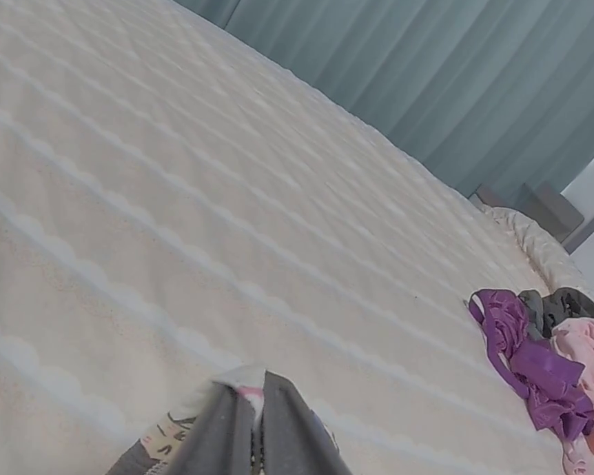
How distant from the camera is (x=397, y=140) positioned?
1457mm

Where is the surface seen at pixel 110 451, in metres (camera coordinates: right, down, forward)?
(-0.095, 0.117, 0.162)

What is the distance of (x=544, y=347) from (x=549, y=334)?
250 millimetres

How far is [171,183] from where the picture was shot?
1.135 ft

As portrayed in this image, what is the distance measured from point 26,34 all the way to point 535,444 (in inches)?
35.26

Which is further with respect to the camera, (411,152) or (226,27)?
(411,152)

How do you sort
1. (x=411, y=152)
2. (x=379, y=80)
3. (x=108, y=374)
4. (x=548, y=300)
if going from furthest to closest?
1. (x=411, y=152)
2. (x=379, y=80)
3. (x=548, y=300)
4. (x=108, y=374)

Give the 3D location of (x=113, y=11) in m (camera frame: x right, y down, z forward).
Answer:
(-0.384, -0.475, 0.605)

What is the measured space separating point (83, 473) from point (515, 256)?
1.19 metres

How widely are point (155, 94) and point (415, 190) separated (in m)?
0.67

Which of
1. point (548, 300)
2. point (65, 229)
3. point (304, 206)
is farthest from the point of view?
point (548, 300)

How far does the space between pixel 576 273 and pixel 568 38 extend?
927 mm

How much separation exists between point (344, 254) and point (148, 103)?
32.5cm

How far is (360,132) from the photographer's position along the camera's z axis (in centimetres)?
101.0

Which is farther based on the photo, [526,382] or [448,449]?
[526,382]

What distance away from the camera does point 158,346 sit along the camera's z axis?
0.23 metres

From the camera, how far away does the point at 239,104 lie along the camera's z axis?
608 mm

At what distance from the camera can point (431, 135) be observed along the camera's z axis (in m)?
1.44

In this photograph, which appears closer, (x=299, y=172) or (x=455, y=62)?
(x=299, y=172)

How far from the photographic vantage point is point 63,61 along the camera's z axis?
0.37 meters

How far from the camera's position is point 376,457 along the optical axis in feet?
0.87

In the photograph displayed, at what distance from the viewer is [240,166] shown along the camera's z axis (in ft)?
1.49

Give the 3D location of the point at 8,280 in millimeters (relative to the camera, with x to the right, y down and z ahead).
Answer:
(-178, 32, 182)
